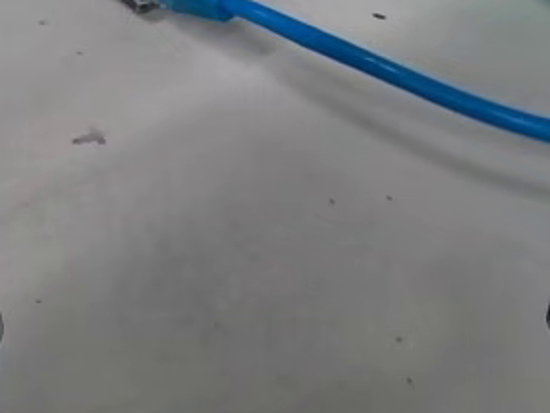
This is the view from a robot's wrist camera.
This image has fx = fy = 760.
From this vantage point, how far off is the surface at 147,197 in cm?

About 17 centimetres

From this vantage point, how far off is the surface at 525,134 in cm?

About 17 centimetres

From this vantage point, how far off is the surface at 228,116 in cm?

About 18 centimetres

